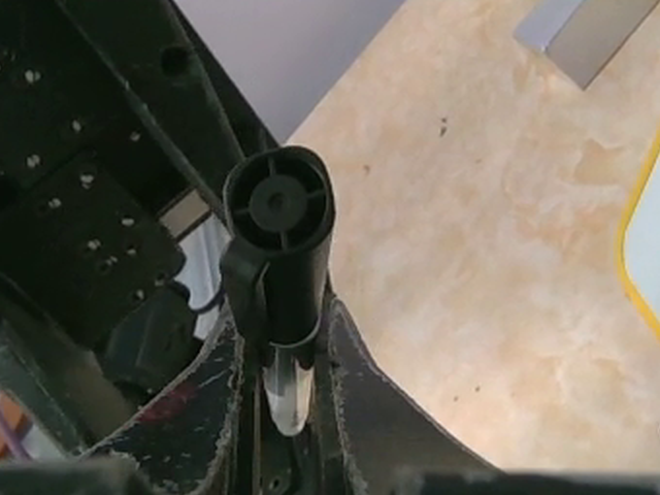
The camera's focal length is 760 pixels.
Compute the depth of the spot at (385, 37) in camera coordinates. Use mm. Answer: 695 mm
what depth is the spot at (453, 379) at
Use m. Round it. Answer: 0.45 m
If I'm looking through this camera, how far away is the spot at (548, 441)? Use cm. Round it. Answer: 39 cm
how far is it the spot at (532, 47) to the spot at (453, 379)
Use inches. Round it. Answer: 8 in
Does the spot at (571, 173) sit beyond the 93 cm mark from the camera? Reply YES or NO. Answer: NO
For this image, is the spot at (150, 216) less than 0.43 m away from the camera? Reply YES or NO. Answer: YES
